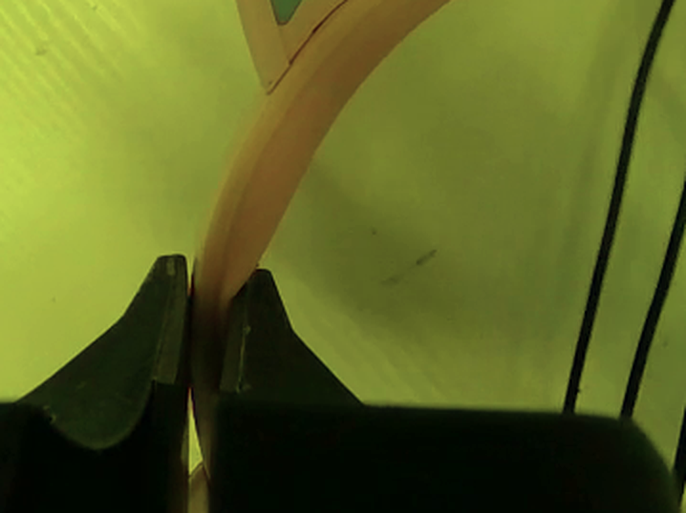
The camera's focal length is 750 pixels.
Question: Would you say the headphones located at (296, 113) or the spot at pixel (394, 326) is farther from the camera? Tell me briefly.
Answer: The spot at pixel (394, 326) is farther.

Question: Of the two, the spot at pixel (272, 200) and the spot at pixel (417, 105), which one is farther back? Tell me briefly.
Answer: That would be the spot at pixel (417, 105).

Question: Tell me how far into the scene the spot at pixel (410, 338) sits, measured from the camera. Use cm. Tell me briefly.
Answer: About 21.5 cm.

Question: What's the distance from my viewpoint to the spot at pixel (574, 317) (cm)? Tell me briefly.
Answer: I'd estimate 21.7 cm.

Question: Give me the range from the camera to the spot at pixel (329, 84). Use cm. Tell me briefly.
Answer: Somewhere near 11.4 cm.

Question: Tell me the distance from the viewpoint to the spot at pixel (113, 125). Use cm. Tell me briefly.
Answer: Approximately 18.1 cm.

